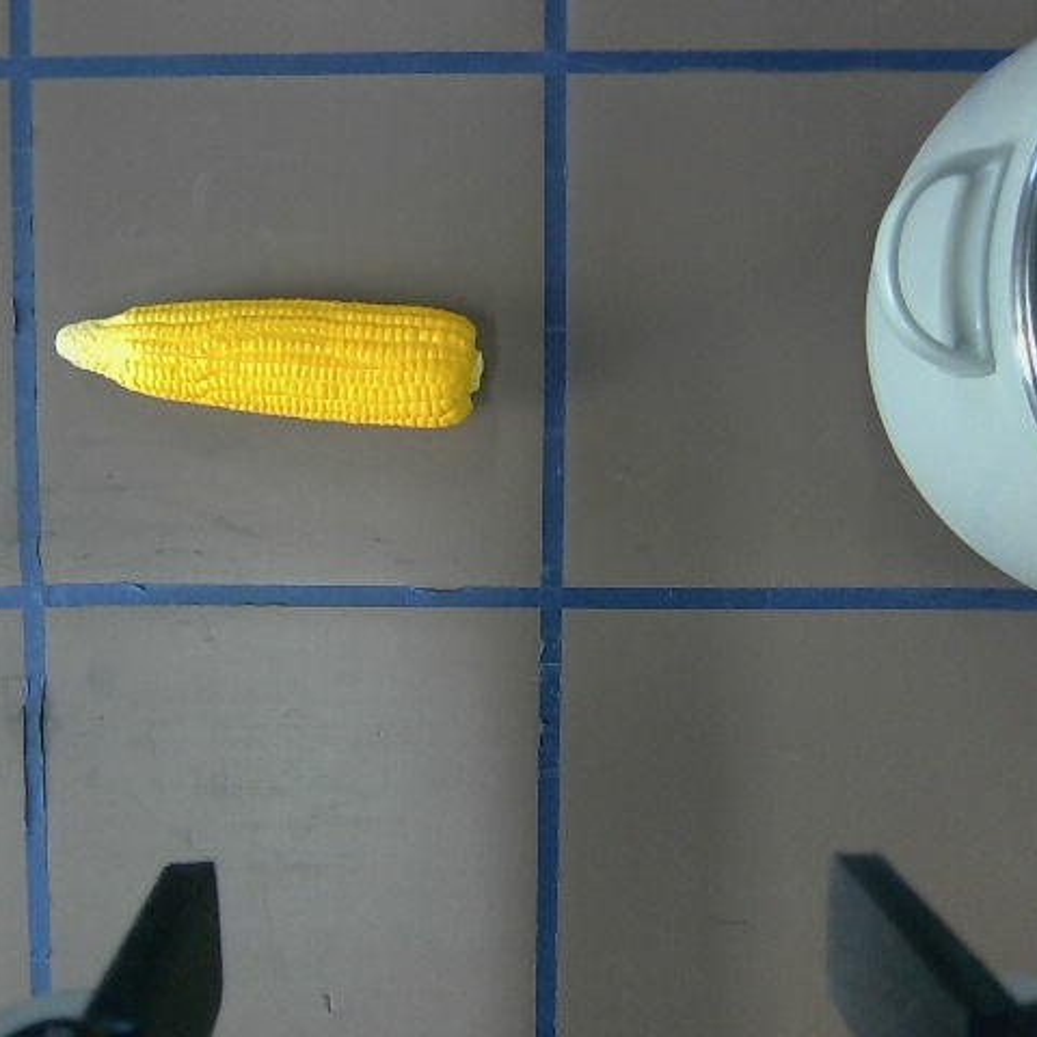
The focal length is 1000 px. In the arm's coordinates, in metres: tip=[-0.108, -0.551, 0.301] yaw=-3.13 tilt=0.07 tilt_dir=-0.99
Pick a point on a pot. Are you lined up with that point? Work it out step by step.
Pot: pixel (997, 281)
Where the gripper would land: (488, 614)
Gap right in the image ≈ 0.168 m
Gap up in the image ≈ 0.127 m
Image right, in the arm's axes = (cos(yaw), sin(yaw)) = (cos(-3.13), sin(-3.13)) = (-1.000, -0.012)
Image up, in the arm's axes = (-sin(yaw), cos(yaw)) = (0.012, -1.000)
Move = gap right × image right + gap up × image up = 0.168 × (-1.000, -0.012) + 0.127 × (0.012, -1.000) = (-0.166, -0.129) m
Target = tip + move = (-0.108, -0.551) + (-0.166, -0.129) = (-0.274, -0.680) m
Distance to move = √((-0.166)² + (-0.129)²) = 0.210 m
Lined up (within 0.02 m)? 0.210 ≥ 0.02, so no
